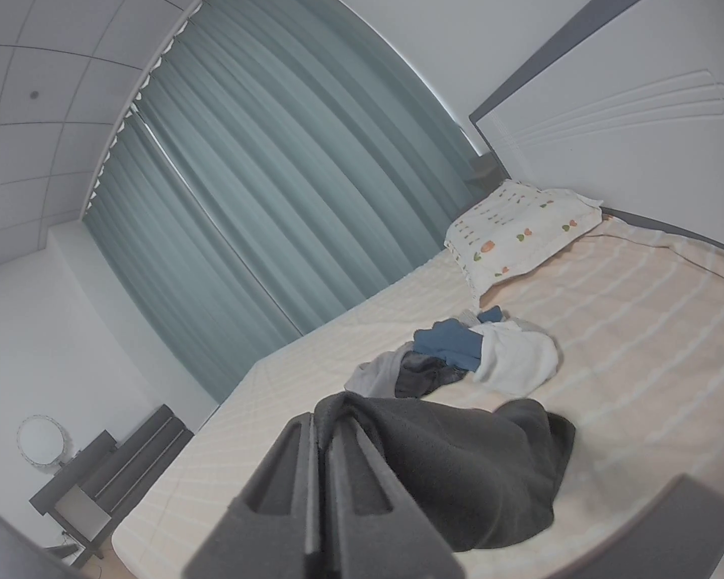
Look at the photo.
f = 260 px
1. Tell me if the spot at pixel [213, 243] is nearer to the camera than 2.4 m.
Yes.
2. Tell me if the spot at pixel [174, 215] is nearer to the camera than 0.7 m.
No.
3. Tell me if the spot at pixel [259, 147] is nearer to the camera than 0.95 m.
No.
